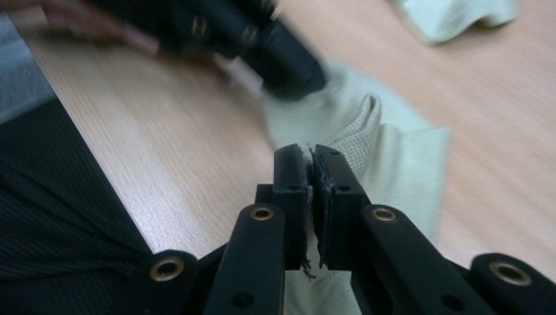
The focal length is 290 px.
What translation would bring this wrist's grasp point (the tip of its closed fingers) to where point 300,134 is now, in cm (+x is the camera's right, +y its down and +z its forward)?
(0.2, -1.7, 1.9)

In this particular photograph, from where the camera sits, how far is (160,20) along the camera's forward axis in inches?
4.75

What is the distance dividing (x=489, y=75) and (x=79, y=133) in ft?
0.769

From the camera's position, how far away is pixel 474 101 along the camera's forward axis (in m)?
0.161

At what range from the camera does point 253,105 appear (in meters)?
0.154

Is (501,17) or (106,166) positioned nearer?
(106,166)

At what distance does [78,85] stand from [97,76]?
0.036 ft

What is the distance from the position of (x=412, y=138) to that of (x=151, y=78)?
14.4cm

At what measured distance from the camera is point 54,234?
126 millimetres

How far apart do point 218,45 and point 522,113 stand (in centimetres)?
16.9

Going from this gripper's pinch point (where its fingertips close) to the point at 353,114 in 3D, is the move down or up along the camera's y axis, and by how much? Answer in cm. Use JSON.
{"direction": "up", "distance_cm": 2.5}

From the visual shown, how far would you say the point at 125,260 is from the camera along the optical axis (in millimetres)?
123

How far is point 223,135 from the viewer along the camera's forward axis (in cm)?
14.6

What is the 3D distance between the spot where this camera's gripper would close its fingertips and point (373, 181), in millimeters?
33

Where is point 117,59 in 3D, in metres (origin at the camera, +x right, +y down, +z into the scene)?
(-0.092, -0.056, 0.163)

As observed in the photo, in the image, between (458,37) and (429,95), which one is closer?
(429,95)

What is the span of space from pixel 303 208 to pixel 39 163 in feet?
0.451

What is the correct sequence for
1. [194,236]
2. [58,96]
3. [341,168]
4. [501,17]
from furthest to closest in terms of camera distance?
1. [501,17]
2. [58,96]
3. [194,236]
4. [341,168]

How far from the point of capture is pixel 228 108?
153 mm

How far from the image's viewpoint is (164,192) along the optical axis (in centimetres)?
13.1

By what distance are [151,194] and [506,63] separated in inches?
8.56

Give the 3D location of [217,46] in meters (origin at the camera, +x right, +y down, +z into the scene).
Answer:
(-0.027, -0.049, 0.126)

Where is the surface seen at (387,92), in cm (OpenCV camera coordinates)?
(6.2, -3.7, 16.1)

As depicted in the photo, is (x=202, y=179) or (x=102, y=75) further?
(x=102, y=75)

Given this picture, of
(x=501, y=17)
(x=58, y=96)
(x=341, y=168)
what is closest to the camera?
(x=341, y=168)

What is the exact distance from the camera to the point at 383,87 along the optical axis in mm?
163

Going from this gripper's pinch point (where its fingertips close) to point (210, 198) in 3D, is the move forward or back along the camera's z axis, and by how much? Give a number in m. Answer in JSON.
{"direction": "forward", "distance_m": 0.019}
